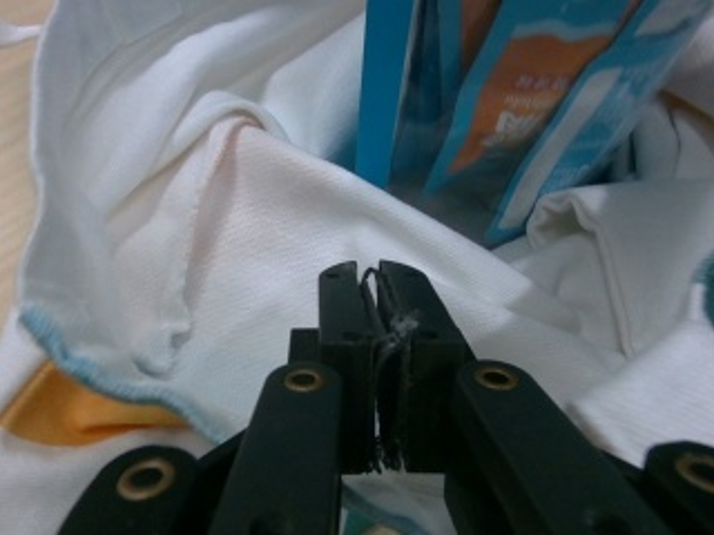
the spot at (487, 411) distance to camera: 0.065 meters.
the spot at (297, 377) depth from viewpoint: 0.072 meters.
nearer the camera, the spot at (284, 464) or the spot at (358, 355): The spot at (284, 464).
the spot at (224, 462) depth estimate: 0.064 meters.
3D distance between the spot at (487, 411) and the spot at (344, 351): 0.023 meters.
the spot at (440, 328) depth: 0.081 meters.
